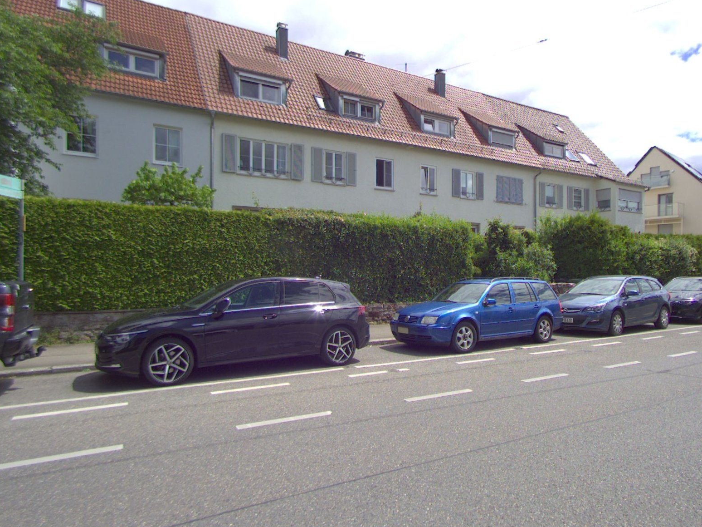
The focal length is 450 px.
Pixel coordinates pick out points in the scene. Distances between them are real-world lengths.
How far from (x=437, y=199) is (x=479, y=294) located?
52.3 feet

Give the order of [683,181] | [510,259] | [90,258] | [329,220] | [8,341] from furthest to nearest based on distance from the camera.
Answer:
[683,181] > [510,259] > [329,220] > [90,258] > [8,341]

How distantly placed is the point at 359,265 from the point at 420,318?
12.6 feet

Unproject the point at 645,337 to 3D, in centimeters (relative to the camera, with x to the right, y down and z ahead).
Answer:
(694, 166, 1018)

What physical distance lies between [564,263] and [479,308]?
457 inches

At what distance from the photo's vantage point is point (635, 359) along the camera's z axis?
7.50 metres

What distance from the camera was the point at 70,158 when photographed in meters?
16.3

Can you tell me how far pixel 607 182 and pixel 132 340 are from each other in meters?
32.1

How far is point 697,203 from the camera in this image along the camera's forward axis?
38064 mm

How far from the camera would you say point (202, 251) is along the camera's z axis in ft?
33.8

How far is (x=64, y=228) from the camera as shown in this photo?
9.11m

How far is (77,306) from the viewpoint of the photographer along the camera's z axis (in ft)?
30.0

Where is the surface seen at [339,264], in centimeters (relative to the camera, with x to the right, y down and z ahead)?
(-28, 4, 1198)

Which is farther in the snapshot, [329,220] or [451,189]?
[451,189]

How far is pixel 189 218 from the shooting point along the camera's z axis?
1025cm

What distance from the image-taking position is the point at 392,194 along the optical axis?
75.3 feet

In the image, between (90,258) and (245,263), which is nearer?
(90,258)

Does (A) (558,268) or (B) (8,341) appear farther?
(A) (558,268)

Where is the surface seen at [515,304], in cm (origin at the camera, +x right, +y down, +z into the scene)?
(362, 87, 962)

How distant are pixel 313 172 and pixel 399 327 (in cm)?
1327

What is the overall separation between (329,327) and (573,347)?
5031 mm

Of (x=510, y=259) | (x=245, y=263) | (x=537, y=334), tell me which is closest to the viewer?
(x=537, y=334)

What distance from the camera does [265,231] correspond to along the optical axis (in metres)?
11.1
